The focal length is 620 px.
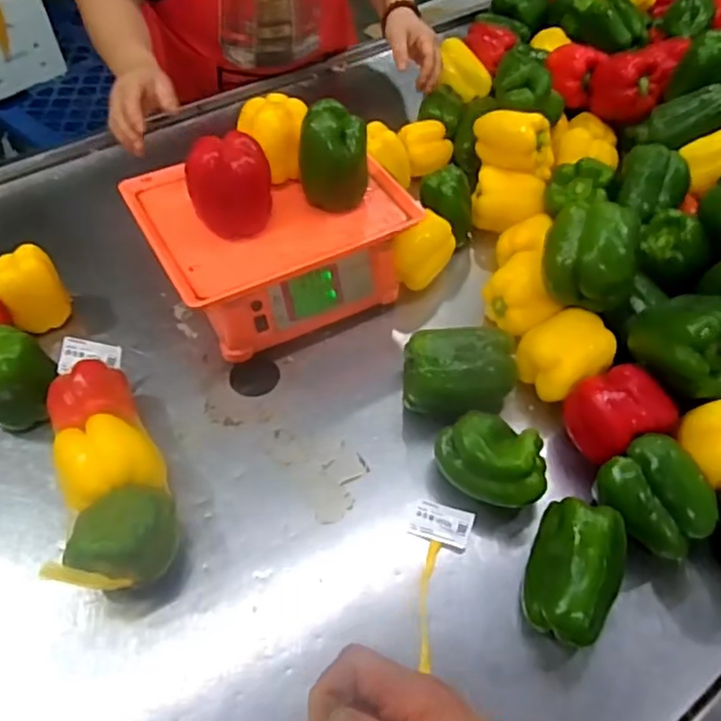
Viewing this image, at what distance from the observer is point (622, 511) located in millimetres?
586

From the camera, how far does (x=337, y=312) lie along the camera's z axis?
2.512 ft

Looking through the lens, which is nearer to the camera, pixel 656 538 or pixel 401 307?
pixel 656 538

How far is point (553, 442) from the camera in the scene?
0.689m

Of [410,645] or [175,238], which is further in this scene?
[175,238]

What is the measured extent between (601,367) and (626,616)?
25.3cm

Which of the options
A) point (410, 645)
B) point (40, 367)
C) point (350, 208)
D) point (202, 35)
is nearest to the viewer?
point (410, 645)

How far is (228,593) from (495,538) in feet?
0.871

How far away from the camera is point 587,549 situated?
0.536m

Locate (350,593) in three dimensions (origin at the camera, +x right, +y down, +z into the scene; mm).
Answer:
(-9, 220, 581)

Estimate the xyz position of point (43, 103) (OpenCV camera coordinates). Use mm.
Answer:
(-1069, -868, 2132)

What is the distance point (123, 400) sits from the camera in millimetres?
626

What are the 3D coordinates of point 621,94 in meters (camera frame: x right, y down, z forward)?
(0.393, -0.401, 0.929)

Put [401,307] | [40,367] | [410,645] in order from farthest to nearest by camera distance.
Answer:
[401,307], [40,367], [410,645]

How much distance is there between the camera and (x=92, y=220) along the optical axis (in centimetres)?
89.7

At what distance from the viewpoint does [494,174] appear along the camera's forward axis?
0.848 metres

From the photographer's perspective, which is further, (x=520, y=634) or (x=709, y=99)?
(x=709, y=99)

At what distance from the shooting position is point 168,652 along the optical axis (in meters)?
0.550

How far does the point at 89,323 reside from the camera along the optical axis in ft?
2.567

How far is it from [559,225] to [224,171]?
1.189ft

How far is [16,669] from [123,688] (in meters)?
0.097

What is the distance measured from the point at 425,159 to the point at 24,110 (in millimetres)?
1799

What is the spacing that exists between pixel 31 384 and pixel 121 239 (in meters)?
0.298
